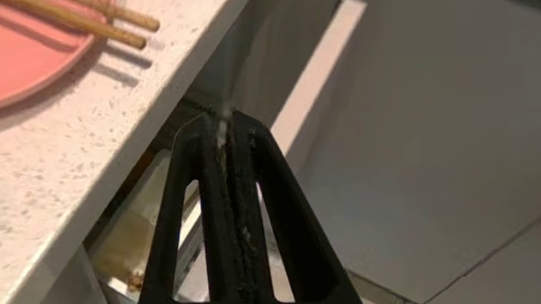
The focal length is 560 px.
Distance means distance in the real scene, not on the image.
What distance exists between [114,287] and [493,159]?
0.449 m

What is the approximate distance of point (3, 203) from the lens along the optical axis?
305 mm

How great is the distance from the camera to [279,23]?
0.631 meters

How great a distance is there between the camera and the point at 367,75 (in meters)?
0.652

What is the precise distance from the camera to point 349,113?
71.4 cm

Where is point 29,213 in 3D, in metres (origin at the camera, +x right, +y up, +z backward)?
(-0.139, -0.036, -0.304)

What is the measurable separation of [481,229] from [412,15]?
0.371 metres

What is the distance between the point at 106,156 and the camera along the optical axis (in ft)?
1.085

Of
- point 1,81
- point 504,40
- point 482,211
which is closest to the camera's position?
point 1,81

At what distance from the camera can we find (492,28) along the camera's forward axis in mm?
545

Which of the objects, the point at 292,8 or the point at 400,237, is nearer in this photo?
the point at 292,8

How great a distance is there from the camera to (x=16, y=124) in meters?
0.334

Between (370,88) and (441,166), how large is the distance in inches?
5.81

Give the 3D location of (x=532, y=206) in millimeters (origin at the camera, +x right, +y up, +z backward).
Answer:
(309, -66, -732)

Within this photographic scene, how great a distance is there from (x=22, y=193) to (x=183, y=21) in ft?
0.550

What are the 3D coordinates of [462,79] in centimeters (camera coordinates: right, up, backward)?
(19.0, 7.3, -60.8)

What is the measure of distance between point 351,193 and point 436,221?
0.397ft

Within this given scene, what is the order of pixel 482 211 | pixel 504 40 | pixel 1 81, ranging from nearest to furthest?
1. pixel 1 81
2. pixel 504 40
3. pixel 482 211

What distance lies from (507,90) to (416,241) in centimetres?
36.0

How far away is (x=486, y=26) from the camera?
544mm

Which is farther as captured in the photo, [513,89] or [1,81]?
[513,89]

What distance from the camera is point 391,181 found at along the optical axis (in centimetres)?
79.8

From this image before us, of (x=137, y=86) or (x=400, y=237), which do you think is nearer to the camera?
(x=137, y=86)
